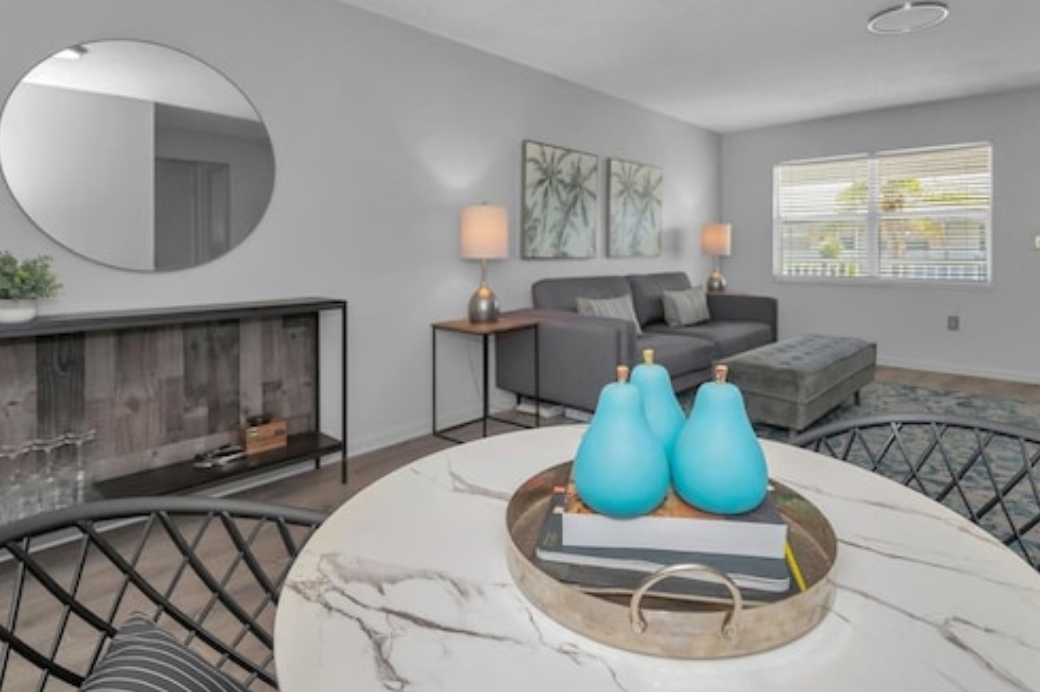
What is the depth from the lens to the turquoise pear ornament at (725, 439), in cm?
75.2
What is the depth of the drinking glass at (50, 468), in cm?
210.5
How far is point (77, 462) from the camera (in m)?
2.186
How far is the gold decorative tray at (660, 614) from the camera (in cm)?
61.7
